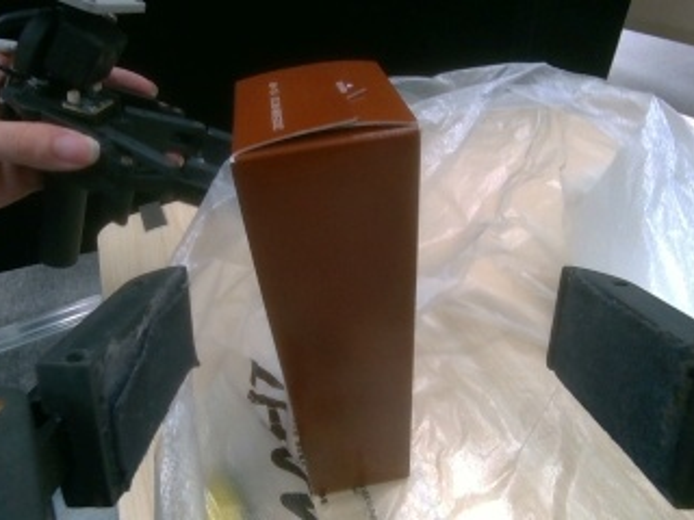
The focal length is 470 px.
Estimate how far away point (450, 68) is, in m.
1.368
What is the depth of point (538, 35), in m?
1.333
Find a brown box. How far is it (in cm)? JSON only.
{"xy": [328, 269], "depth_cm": 13.8}
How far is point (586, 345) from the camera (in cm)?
8.7
